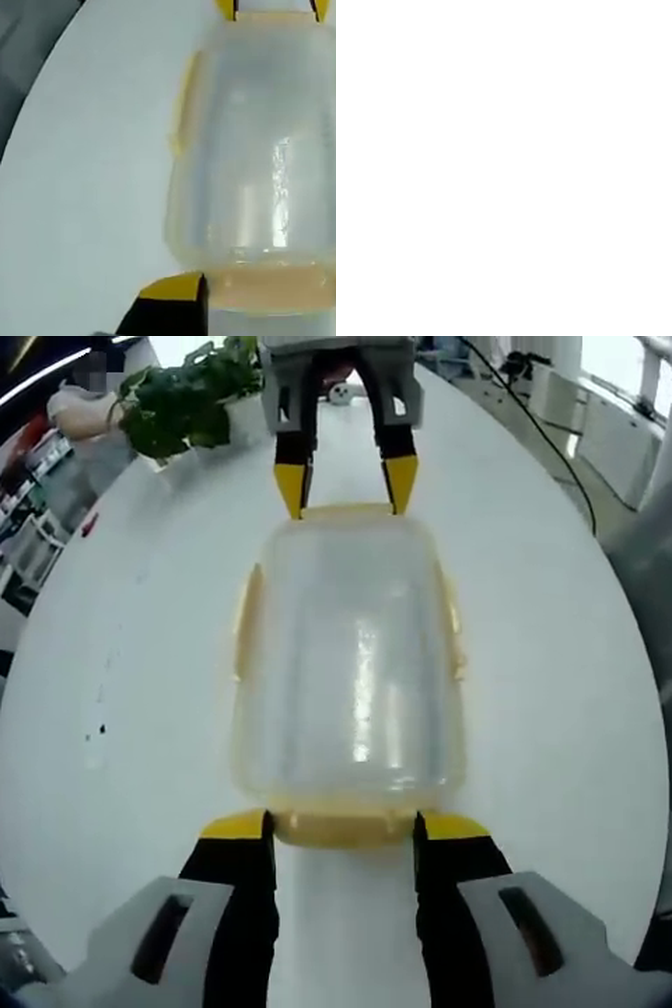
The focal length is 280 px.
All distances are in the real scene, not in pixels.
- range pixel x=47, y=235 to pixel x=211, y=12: 31.3 cm
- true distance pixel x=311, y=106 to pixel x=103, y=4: 35.8 cm
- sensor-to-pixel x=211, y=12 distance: 31.5 cm
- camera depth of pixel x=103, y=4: 38.2 cm
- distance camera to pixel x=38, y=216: 26.0 cm
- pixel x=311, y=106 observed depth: 18.7 cm
